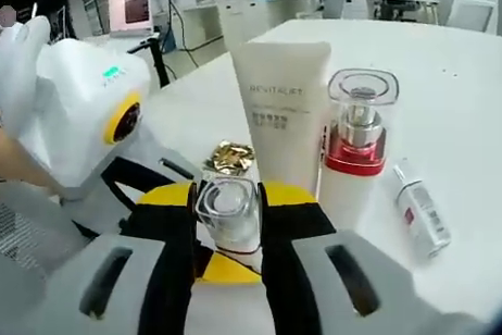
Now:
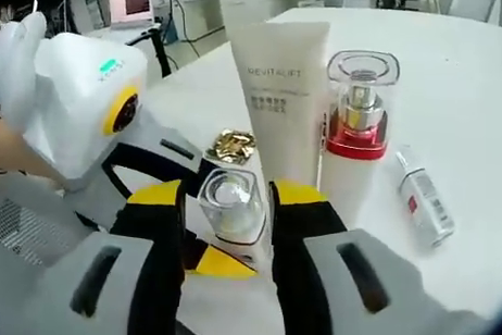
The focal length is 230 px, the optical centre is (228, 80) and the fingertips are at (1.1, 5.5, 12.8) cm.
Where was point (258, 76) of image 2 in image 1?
[259, 93]
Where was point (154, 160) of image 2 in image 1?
[152, 177]
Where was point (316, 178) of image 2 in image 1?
[315, 192]
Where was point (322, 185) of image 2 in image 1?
[320, 198]
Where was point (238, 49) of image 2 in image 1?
[240, 67]
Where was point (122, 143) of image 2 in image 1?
[120, 157]
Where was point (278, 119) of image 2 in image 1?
[279, 135]
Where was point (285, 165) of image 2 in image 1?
[284, 180]
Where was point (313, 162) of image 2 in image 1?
[312, 177]
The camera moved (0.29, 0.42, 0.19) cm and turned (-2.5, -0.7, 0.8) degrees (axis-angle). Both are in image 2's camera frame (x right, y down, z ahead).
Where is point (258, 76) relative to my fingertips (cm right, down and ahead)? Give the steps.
In image 1: (259, 93)
Lens distortion: small
Corrected for the turn = (259, 93) rotated by (2.5, 0.7, -0.8) degrees = (262, 83)
Parallax in y = 83 - 76 = 7 px, too small to triangulate
Depth by eye ≈ 13.4 cm
Right of the camera = (x - centre x) * depth / focal length = (258 - 228) * 13.4 / 230 = 1.7 cm
Down from the camera = (y - centre y) * depth / focal length = (76 - 80) * 13.4 / 230 = -0.2 cm
Offset = (right, down, depth) - fingertips = (1.7, -0.2, 13.4) - (1.1, 5.5, 12.8) = (0.6, -5.7, 0.6) cm
Is that point where the fingertips would close? no
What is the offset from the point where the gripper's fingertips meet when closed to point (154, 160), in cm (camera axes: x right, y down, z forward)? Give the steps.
In image 1: (152, 177)
Lens distortion: too large to triangulate
Depth by eye ≈ 14.4 cm
Right of the camera ≈ -5.0 cm
Down from the camera ≈ 5.4 cm
Offset = (right, down, depth) - fingertips = (-5.0, 5.4, 14.4) - (1.1, 5.5, 12.8) = (-6.1, -0.1, 1.6) cm
Is that point where the fingertips would close? no
